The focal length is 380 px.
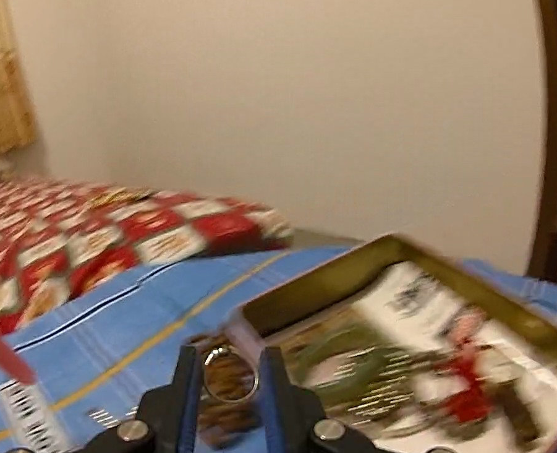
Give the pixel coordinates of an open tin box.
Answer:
(502, 299)

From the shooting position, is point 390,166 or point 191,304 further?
point 390,166

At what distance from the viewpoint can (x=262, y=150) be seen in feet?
5.01

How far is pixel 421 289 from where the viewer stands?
274 mm

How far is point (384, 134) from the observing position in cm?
122.0

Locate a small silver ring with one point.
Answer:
(231, 377)

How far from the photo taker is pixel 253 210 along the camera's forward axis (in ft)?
2.08

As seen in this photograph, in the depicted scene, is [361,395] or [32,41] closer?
[361,395]

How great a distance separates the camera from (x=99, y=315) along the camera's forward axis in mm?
305

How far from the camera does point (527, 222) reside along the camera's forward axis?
104.3cm

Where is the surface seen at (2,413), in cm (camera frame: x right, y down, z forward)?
(-20.1, 13.6, 20.0)

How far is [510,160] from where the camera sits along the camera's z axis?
39.62 inches

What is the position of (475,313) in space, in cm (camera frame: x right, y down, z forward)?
(14.1, 5.7, 23.7)

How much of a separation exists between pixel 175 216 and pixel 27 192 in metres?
0.78

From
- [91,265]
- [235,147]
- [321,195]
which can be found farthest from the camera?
[235,147]

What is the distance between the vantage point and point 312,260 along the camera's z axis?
353 mm

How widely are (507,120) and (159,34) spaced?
4.748ft

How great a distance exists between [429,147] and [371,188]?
0.887 feet

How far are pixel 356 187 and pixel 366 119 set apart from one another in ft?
0.85
